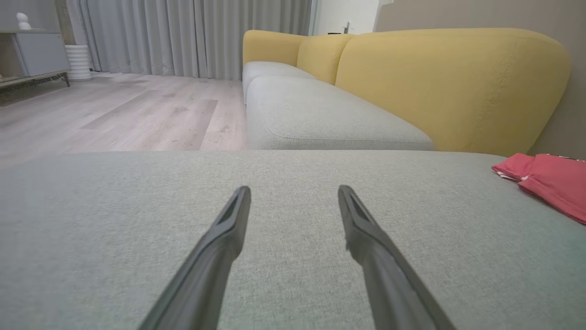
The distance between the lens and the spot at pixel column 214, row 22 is 114.3 in.
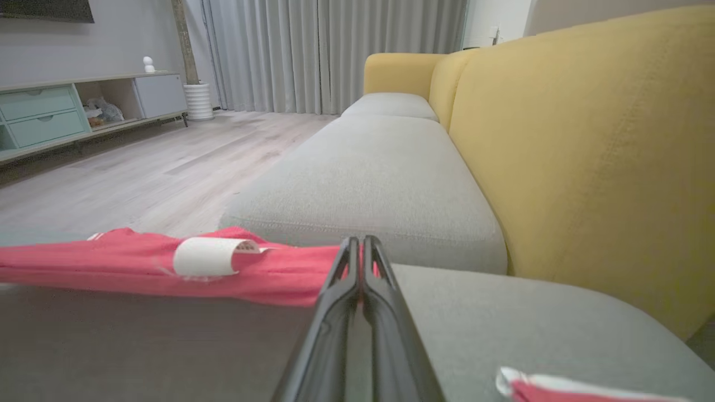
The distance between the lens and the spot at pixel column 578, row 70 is 14.9 in.
